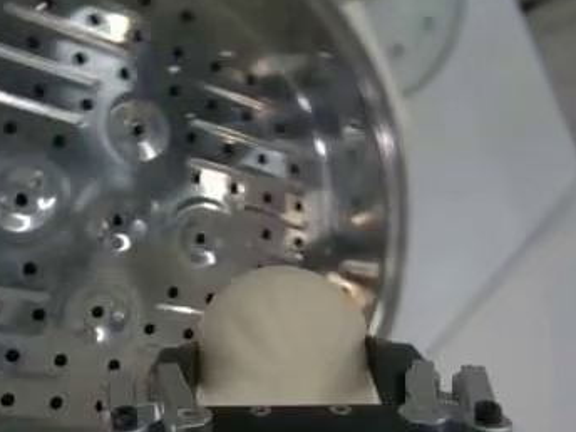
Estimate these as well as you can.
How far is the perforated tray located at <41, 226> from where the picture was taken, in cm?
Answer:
28 centimetres.
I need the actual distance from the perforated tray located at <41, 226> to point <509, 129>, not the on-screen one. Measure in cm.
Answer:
59 centimetres.
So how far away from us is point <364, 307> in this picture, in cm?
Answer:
33 centimetres.
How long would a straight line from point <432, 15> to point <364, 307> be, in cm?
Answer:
43 centimetres.
